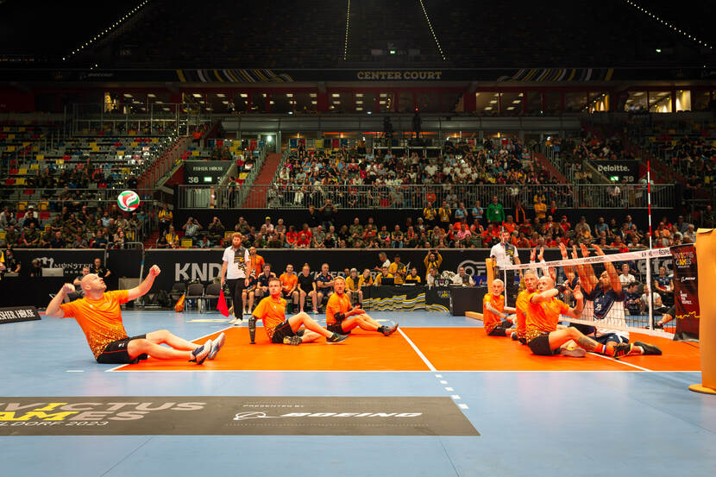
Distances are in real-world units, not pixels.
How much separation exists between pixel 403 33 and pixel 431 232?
24953mm

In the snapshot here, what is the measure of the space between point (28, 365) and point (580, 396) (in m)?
7.23

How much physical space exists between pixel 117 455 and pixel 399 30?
137 ft

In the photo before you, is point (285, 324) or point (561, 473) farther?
point (285, 324)

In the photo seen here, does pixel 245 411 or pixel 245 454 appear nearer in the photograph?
pixel 245 454

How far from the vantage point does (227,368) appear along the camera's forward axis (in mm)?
7398

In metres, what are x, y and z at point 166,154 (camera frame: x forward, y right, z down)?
(28.17, -9.88, -4.31)

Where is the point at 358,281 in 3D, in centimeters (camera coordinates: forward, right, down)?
(1836, 1, 145)

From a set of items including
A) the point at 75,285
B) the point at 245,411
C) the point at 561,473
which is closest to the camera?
the point at 561,473

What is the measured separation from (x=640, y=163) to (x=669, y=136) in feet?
23.1

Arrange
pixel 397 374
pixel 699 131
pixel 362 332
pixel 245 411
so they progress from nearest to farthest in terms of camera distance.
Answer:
pixel 245 411 → pixel 397 374 → pixel 362 332 → pixel 699 131

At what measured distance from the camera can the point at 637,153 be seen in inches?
1232

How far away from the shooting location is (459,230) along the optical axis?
844 inches

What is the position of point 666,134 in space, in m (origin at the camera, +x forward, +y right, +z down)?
(34.03, 19.18, -6.44)

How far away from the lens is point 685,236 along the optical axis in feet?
65.7

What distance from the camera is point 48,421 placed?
4633mm

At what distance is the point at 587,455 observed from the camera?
3781 mm

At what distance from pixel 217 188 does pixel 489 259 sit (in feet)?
45.6

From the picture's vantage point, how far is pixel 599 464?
360 centimetres

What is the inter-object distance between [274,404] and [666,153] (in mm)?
31497

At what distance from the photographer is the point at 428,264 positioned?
64.2 ft

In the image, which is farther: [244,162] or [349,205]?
[244,162]

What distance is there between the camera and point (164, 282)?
19531 mm
